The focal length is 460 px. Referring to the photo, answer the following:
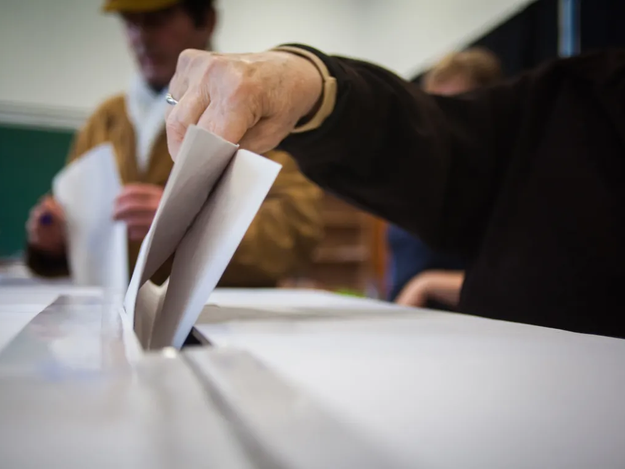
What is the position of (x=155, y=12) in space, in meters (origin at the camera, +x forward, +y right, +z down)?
(1.04, -0.35, -0.49)

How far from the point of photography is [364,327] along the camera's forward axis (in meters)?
0.33

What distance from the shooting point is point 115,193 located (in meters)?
0.76

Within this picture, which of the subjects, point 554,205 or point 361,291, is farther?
point 361,291

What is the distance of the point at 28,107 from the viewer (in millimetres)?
2655

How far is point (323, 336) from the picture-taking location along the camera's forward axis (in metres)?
0.29

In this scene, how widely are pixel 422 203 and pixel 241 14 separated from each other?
2350mm

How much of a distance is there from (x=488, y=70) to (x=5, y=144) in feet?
8.49

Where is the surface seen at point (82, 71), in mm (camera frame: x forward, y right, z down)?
(2754, -1359, -962)

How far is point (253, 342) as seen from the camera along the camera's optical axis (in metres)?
0.26

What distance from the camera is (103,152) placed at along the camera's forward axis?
0.72 meters

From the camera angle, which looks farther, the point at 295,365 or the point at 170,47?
the point at 170,47

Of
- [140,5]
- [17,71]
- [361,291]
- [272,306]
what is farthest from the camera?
[361,291]

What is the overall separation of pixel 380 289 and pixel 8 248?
7.56 ft

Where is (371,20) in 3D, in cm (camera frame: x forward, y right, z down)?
(306, 39, -141)

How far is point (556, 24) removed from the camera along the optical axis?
6.43ft

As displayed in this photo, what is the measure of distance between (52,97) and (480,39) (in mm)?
2424

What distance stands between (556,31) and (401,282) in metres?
1.38

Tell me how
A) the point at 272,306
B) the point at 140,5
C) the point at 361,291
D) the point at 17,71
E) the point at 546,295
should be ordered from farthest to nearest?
the point at 361,291 → the point at 17,71 → the point at 140,5 → the point at 546,295 → the point at 272,306

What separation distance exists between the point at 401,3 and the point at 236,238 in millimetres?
3149

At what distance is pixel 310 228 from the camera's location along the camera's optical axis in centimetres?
101

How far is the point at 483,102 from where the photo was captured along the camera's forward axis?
0.65 metres

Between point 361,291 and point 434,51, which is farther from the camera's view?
point 361,291
